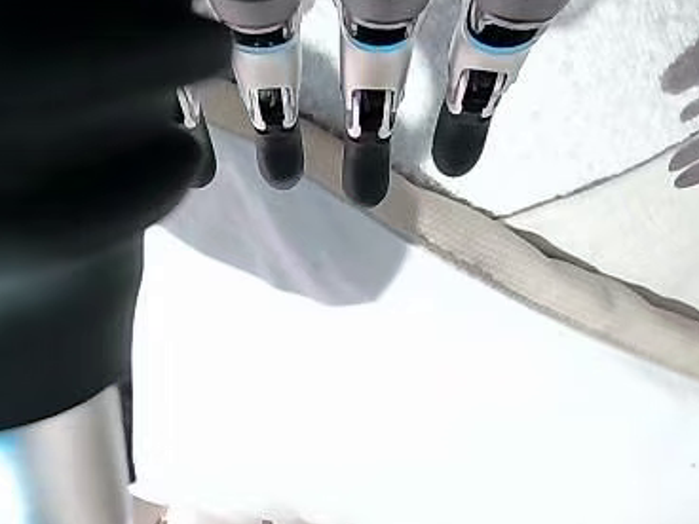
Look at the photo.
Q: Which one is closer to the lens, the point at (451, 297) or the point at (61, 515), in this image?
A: the point at (61, 515)
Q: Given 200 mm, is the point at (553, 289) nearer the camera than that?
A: nope
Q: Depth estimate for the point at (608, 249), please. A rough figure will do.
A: 325 mm
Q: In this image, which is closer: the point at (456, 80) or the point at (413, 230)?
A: the point at (456, 80)
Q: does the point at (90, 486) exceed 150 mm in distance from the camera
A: nope
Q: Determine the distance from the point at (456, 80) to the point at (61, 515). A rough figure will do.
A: 132 mm
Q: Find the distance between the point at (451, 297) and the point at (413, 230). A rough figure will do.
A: 51 mm
